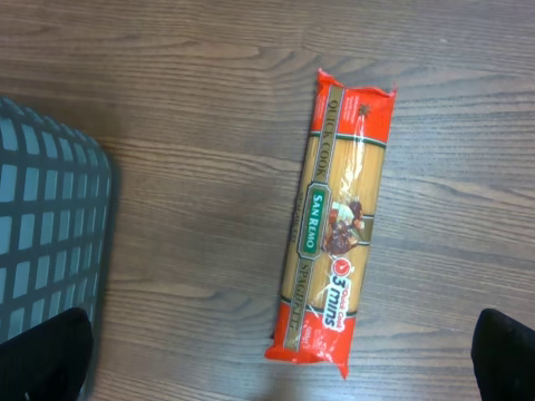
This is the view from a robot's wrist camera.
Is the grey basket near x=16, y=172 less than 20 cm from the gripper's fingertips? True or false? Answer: false
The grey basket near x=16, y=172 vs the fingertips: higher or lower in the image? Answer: higher
